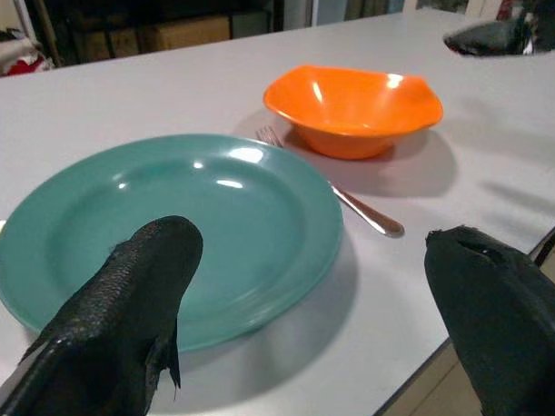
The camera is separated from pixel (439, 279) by 94 mm.
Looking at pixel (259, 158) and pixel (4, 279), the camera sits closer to pixel (4, 279).
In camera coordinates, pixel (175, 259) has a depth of 85 mm.
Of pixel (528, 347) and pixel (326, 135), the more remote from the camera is pixel (326, 135).
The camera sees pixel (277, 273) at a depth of 234 mm.
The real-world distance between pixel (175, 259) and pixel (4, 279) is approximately 168 mm.
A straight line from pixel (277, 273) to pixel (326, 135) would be 146 mm long.
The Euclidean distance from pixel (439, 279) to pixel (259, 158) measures 231 mm.
